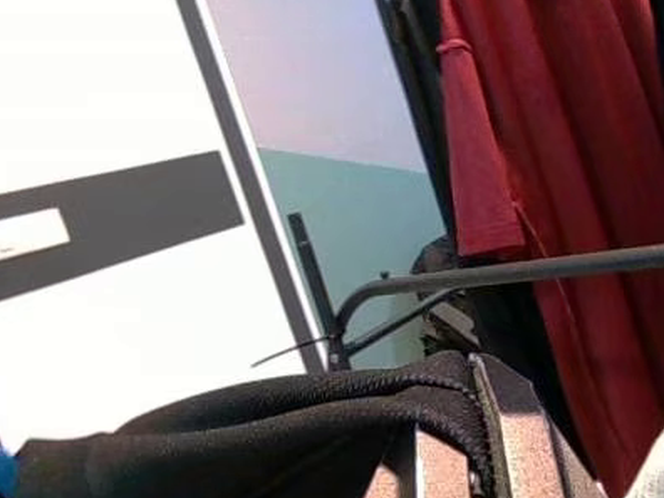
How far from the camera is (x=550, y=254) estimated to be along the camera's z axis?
824mm

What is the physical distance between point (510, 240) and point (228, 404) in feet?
2.318

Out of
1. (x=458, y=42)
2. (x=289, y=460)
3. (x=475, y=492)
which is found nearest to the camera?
(x=475, y=492)

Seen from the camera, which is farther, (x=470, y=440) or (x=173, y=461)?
(x=173, y=461)

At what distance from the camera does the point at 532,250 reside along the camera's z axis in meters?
0.806

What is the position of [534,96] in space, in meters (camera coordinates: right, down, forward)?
(0.251, -0.190, 0.828)

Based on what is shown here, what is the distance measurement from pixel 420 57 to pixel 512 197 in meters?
0.221

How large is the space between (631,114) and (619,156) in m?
0.056

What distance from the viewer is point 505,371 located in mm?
92

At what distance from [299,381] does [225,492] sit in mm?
23

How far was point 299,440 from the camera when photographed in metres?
0.101

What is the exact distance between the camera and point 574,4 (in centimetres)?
85.3

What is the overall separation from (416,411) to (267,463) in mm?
32

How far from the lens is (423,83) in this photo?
875mm

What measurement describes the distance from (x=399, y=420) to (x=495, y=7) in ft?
2.791

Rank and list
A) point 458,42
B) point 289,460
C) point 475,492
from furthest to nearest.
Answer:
1. point 458,42
2. point 289,460
3. point 475,492

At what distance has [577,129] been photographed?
0.836 m

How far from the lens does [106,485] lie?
0.124m

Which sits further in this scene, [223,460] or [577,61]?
[577,61]

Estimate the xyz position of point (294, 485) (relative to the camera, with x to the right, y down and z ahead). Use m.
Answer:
(-0.006, 0.039, 0.112)

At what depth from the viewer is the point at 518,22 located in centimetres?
84.1

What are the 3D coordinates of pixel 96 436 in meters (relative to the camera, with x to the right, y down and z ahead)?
(-0.045, 0.036, 0.134)
